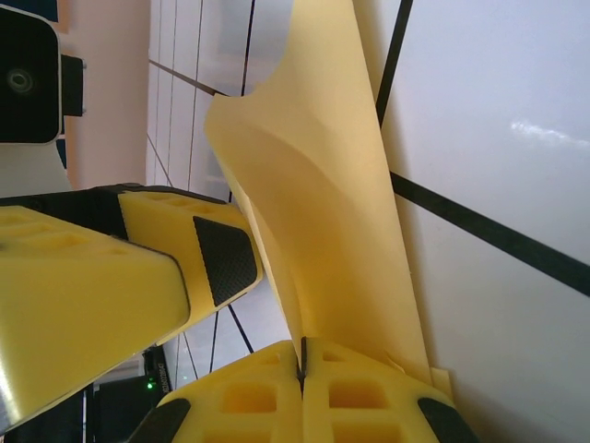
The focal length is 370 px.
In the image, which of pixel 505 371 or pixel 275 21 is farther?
pixel 275 21

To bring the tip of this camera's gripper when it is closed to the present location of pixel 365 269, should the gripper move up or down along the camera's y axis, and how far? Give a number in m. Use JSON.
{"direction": "up", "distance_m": 0.024}

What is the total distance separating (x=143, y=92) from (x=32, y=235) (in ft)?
1.687

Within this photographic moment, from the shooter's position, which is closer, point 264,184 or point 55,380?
point 55,380

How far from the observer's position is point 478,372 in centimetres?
6.4

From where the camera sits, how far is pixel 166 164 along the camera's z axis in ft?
1.233

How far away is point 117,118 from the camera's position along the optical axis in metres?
0.536

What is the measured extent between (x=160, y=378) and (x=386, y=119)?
0.412 metres

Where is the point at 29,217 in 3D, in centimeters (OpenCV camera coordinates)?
(-7.0, -0.2, 9.5)

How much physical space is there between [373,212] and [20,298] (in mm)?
75

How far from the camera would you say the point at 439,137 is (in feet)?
0.232

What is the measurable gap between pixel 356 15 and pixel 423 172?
47mm

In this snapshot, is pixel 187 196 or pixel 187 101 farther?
pixel 187 101

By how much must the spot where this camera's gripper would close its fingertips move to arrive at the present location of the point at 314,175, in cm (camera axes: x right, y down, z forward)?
(0.4, -4.8, 0.9)

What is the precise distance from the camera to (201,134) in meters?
0.239

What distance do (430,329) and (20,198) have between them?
13.1cm

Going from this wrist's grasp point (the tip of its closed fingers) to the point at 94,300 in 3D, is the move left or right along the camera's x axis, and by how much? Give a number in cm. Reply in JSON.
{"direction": "left", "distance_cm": 4.3}

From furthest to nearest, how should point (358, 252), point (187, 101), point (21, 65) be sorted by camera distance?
point (187, 101)
point (21, 65)
point (358, 252)

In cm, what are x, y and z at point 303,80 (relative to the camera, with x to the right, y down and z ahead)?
(0.3, -4.2, 10.4)

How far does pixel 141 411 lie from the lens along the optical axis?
0.379 metres

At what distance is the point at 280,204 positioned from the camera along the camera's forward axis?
0.116 meters

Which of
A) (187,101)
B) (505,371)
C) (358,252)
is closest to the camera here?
(505,371)

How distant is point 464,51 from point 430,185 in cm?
2.5

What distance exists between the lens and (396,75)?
0.080 m

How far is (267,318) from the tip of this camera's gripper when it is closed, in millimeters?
58

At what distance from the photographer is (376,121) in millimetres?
83

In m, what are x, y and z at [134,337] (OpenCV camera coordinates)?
(-0.034, 0.024, 0.077)
